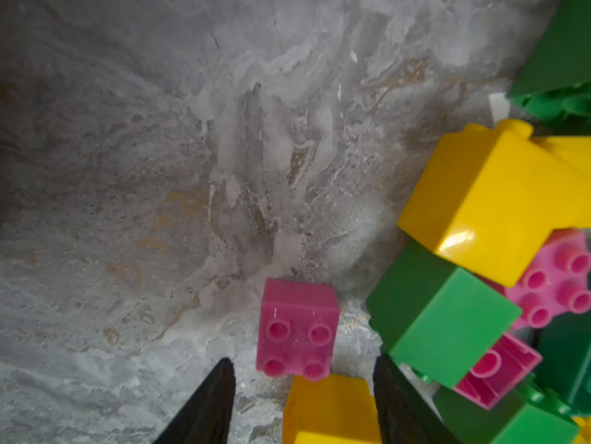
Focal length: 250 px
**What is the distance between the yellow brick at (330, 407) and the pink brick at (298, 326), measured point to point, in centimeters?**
4.5

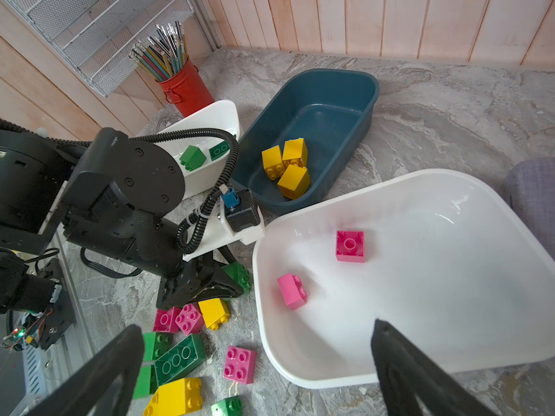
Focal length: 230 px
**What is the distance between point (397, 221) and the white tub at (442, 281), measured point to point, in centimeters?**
7.5

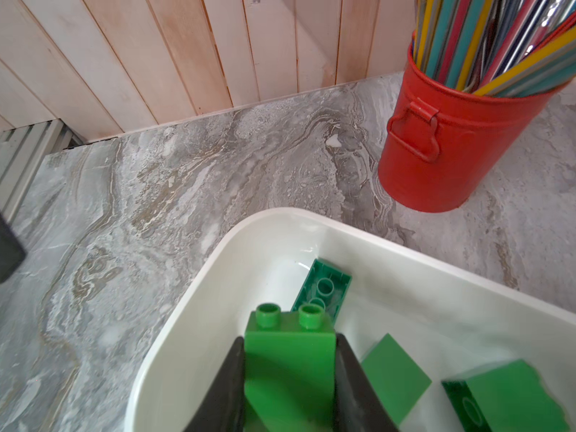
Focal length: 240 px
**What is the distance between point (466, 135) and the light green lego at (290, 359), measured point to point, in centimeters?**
17.2

